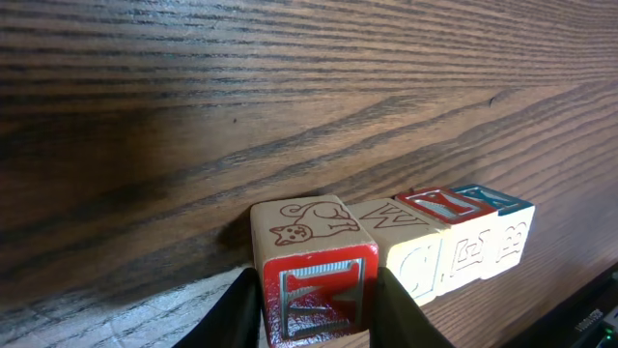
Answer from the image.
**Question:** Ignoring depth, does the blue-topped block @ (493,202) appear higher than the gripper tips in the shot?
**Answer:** Yep.

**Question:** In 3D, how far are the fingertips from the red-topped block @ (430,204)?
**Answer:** 0.063 meters.

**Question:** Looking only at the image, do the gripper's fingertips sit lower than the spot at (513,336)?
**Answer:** Nope.

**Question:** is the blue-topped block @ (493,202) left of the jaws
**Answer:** Nope.

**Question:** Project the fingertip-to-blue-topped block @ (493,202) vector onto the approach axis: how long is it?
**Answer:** 0.049 meters.

